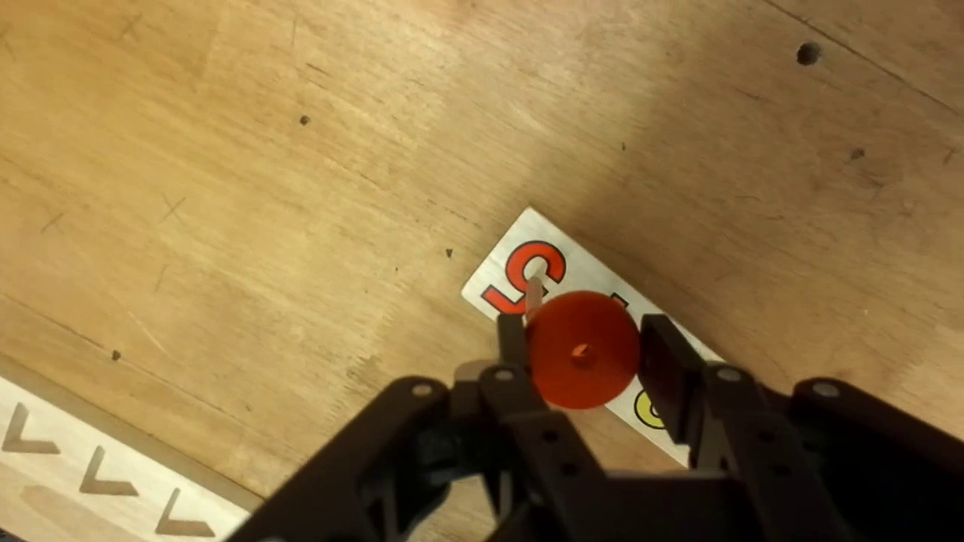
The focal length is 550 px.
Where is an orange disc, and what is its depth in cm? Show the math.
Location: (581, 330)
Opposite edges: (577, 291), (591, 407)
Span in pixels = √((591 − 577)² + (407 − 291)²) = 117 px
Real span ≈ 3.5 cm
Depth = focal length × real span / span in pixels = 550 × 3.5 / 117 = 16.5 cm
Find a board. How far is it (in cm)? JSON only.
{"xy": [533, 253], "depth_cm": 26.3}
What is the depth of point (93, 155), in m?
0.27
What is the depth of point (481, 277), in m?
0.27
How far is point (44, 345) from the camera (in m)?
0.30
